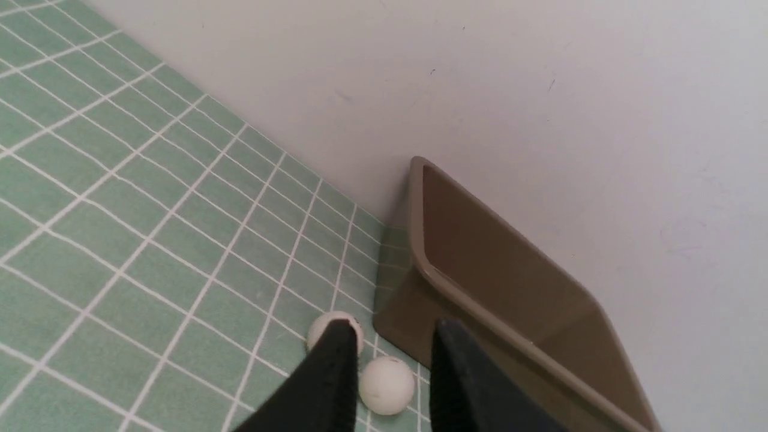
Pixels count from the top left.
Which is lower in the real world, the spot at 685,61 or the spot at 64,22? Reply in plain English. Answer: It's the spot at 64,22.
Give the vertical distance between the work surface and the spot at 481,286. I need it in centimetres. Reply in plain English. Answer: Its height is 2cm.
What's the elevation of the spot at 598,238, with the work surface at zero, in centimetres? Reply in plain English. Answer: It's 15cm up.
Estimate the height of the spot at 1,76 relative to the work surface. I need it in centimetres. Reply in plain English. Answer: It's 0cm up.
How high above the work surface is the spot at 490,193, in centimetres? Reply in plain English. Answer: Its height is 11cm.
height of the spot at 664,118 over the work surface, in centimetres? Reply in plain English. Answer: Its height is 28cm.
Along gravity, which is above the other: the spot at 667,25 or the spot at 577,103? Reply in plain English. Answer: The spot at 667,25 is higher.
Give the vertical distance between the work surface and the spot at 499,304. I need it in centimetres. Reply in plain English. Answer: Its height is 2cm.
